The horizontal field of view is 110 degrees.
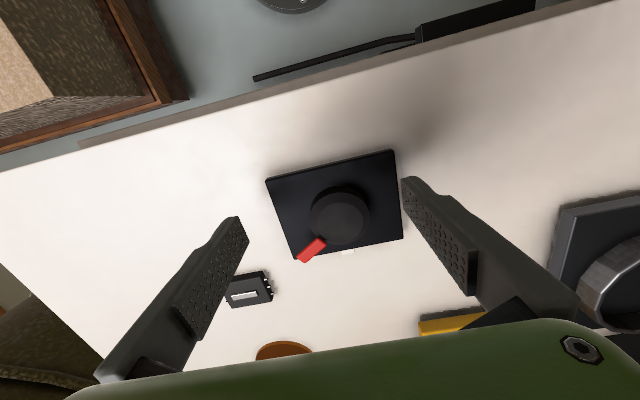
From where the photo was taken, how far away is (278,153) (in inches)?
6.89

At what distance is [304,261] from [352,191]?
2.59 inches

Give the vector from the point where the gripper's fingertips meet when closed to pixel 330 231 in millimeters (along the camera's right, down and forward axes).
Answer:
(8, 16, 24)

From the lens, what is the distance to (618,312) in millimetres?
221

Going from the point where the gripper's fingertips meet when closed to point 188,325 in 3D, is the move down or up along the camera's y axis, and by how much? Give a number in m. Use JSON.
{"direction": "down", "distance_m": 0.042}

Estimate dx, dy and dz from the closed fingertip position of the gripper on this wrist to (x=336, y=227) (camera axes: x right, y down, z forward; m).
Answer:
(0.012, 0.012, 0.022)

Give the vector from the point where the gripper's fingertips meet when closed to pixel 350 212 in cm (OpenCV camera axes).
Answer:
(2.2, 0.1, 1.6)

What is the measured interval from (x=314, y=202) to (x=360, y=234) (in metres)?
0.043

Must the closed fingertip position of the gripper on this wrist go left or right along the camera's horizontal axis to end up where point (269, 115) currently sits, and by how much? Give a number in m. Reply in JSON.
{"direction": "left", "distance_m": 0.037}

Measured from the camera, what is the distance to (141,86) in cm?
65.4

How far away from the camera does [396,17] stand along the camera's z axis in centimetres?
78.1

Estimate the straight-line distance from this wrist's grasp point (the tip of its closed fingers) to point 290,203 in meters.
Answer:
0.042

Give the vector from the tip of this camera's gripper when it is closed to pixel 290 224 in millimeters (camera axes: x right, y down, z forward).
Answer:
(-25, 12, 42)

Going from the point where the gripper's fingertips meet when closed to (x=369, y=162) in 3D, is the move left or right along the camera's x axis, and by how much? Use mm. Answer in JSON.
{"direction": "right", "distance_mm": 36}

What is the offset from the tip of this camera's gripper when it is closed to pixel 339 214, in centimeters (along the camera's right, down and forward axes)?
(1.4, 0.2, 1.7)

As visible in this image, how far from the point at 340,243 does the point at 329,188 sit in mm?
44

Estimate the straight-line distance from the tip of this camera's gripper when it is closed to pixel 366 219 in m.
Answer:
0.041

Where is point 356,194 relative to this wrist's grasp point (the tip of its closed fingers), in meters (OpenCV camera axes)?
(0.027, -0.012, 0.021)

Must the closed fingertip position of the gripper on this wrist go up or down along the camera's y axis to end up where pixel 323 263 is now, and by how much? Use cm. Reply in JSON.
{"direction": "down", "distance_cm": 5.4}

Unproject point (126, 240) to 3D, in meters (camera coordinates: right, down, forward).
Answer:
(-0.182, 0.038, 0.211)
